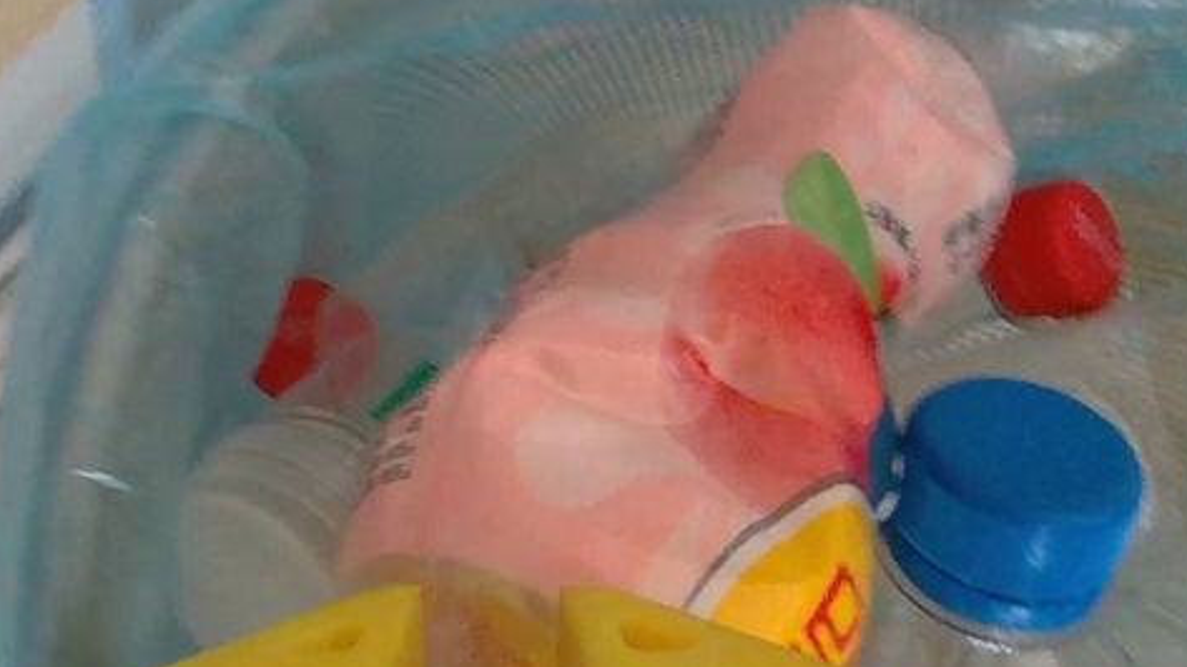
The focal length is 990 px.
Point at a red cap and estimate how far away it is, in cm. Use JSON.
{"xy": [1055, 267], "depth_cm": 21.7}
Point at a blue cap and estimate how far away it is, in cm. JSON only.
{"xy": [1010, 530], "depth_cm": 12.7}
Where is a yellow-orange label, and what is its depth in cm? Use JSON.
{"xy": [791, 585], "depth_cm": 10.9}
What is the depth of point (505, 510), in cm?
10.7
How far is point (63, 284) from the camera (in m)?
0.108
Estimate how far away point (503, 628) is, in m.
0.103
